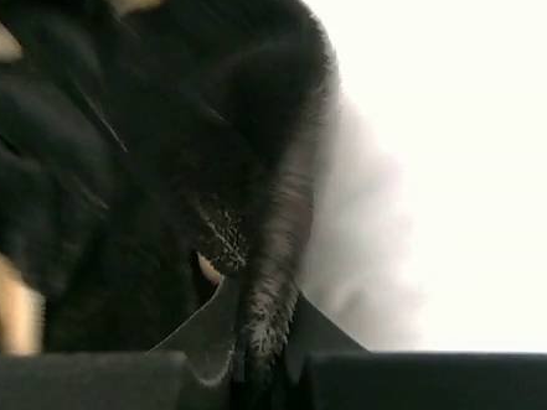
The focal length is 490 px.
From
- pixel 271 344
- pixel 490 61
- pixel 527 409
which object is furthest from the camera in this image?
pixel 490 61

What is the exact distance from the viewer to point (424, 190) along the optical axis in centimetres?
22.6

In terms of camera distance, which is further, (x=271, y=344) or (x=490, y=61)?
(x=490, y=61)

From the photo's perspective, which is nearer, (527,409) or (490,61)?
(527,409)

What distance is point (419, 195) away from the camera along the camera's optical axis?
8.92 inches

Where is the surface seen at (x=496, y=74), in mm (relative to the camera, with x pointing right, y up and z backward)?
(100, 58, -218)

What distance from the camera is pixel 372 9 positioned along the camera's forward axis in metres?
0.237

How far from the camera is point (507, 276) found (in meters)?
0.214

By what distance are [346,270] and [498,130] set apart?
0.094 meters

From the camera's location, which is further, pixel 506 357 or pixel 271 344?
pixel 271 344

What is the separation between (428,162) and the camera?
226mm

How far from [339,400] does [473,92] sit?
216mm

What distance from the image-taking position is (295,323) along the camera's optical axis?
94 millimetres

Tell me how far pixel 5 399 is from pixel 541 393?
3.6 cm

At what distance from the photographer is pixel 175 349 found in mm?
81

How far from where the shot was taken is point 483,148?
219 mm

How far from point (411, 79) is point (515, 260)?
0.094 meters

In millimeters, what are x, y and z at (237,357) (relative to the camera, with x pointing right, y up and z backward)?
(-6, -25, -79)

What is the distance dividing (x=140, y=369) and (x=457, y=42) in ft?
0.751

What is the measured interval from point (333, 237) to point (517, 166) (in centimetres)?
8.8

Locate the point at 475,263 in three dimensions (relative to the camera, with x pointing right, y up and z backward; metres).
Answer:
(0.090, -0.026, -0.217)

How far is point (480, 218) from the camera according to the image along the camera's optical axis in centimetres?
21.8

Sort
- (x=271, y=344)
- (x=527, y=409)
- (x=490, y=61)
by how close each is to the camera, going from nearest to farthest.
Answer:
(x=527, y=409) < (x=271, y=344) < (x=490, y=61)
